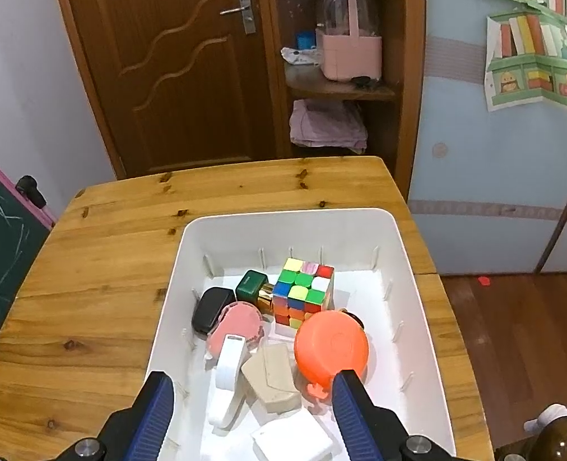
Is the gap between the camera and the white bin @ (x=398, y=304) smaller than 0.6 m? yes
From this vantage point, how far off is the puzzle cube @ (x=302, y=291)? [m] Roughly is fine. Roughly 0.35 m.
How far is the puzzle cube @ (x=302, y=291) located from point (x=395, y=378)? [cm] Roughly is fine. Estimated: 13 cm.
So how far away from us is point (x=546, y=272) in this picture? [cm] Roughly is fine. Approximately 126 cm.
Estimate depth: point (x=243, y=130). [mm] 1580 mm or so.
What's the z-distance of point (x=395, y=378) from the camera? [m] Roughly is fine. I'd estimate 0.32 m.
